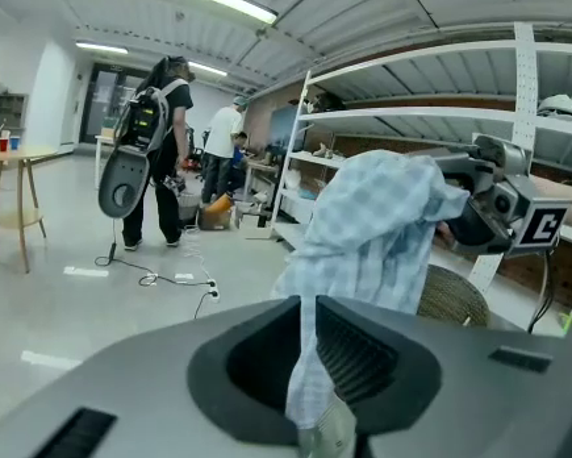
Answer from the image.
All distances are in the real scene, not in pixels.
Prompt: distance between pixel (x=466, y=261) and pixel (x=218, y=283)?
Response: 181 cm.

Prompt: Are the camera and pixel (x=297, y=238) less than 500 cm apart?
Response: Yes.

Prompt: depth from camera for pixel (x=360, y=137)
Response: 199 cm.

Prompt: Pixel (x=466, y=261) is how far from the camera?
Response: 112 cm.

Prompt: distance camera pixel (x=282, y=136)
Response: 270 cm.

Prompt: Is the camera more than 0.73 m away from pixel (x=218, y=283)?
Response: Yes.

